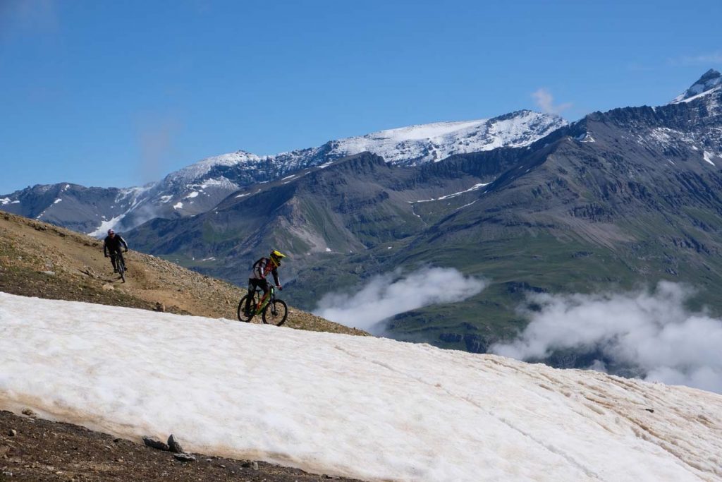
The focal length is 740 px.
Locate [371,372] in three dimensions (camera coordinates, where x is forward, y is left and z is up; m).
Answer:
(27.09, -0.38, -4.85)

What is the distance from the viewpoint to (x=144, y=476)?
52.9 feet

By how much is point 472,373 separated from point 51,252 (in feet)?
92.5

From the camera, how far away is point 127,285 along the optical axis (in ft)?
146

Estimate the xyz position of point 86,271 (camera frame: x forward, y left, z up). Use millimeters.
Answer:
(44938, 16743, -1848)

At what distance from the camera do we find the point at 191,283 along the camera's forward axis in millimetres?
50906

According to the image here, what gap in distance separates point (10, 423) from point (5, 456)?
5.41 ft

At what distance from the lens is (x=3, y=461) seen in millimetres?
15156

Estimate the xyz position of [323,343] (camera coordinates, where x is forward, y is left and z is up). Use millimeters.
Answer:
(31875, 1601, -4421)

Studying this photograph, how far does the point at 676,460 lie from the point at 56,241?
40355 mm

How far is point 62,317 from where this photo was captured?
26.2 meters

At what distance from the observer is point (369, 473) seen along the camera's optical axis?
754 inches

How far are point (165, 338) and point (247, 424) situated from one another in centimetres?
733

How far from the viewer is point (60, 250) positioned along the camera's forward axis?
47.8 meters

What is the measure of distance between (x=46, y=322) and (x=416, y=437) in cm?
1325

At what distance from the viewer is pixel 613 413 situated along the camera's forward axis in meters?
29.9

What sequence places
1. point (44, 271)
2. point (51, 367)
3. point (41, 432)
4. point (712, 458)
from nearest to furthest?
point (41, 432) → point (51, 367) → point (712, 458) → point (44, 271)

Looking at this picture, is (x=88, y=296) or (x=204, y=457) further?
(x=88, y=296)

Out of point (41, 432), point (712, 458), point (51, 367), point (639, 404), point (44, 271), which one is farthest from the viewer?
point (44, 271)

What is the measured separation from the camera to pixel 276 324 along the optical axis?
3988cm

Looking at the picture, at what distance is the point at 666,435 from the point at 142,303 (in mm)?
26803

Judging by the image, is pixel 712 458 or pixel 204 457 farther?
pixel 712 458

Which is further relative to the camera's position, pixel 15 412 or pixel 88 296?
pixel 88 296
